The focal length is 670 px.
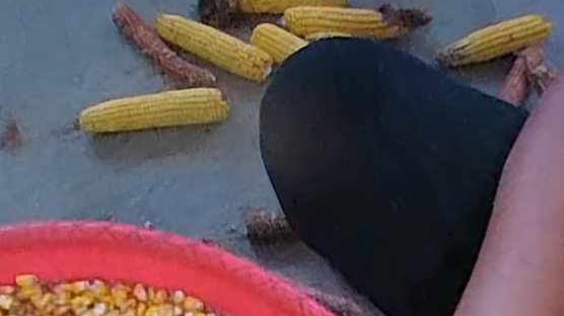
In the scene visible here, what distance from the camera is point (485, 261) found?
317mm

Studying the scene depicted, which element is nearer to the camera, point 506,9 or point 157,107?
point 157,107

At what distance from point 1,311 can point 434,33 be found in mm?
834

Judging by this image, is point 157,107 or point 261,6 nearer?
point 157,107

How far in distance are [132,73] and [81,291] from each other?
61.4 cm

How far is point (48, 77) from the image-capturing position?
938mm

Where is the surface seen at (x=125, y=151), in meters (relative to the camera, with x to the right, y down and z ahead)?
(-0.218, -0.009, 0.914)

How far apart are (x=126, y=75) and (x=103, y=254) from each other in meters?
0.625

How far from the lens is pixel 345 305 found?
787 mm

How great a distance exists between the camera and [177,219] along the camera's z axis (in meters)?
0.878

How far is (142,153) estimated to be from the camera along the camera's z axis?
2.992 feet

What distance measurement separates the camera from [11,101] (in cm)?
94.3

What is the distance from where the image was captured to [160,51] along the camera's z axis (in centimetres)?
96.8

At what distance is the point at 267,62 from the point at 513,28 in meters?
0.373

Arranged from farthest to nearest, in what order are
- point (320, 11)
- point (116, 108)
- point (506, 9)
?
point (506, 9) > point (320, 11) > point (116, 108)

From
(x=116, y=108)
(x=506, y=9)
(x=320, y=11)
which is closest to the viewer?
(x=116, y=108)

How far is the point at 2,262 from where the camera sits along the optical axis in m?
0.383

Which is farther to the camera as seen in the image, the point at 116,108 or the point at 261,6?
the point at 261,6

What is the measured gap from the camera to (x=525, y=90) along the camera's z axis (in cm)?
93.9

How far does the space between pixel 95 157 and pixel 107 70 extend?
136 millimetres

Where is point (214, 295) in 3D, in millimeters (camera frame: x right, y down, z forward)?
(-39, 80, 387)

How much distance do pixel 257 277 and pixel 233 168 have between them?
0.542 m

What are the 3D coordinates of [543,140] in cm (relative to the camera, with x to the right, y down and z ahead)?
(13.3, -0.9, 34.6)
